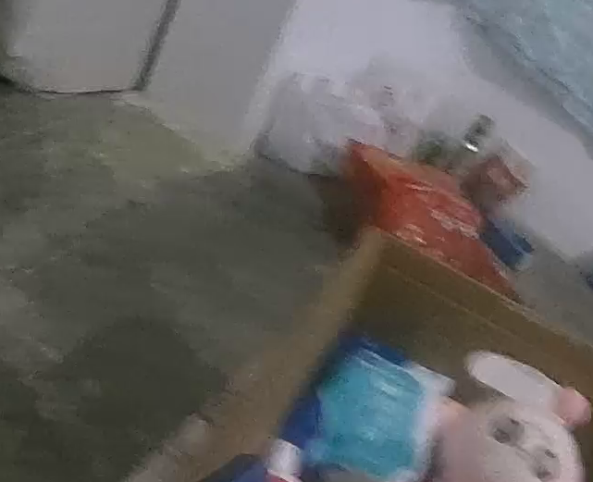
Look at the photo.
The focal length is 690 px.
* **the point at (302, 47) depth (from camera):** 1.49 m.
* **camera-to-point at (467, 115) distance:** 1.82 m.
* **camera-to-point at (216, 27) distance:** 1.45 m.
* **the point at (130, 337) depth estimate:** 1.03 m.
